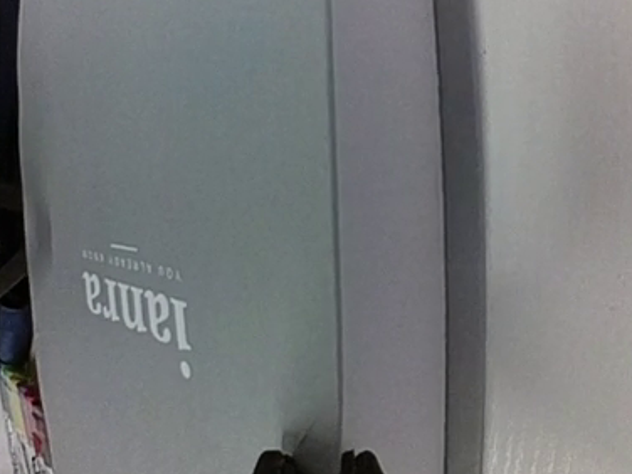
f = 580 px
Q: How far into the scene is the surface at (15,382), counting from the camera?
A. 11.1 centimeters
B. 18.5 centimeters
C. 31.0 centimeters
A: C
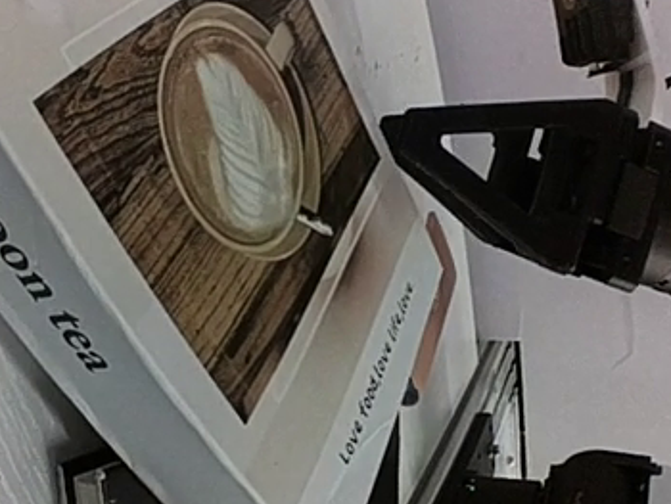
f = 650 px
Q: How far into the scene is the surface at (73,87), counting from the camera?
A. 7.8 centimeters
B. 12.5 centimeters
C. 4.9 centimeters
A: B
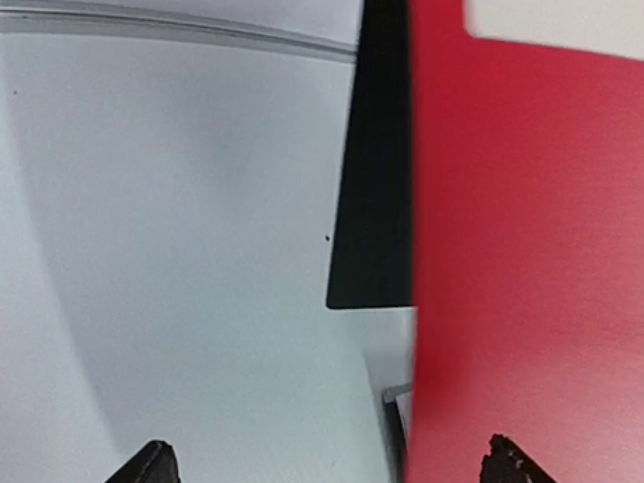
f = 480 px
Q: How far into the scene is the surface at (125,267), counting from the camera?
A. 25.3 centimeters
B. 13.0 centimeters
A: A
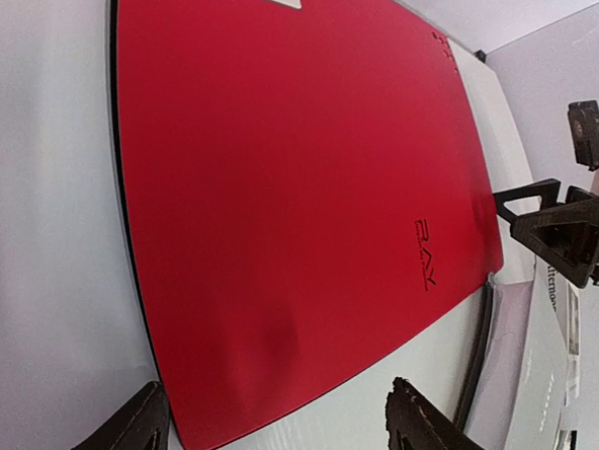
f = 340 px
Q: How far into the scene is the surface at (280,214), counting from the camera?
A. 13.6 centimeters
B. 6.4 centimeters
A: A
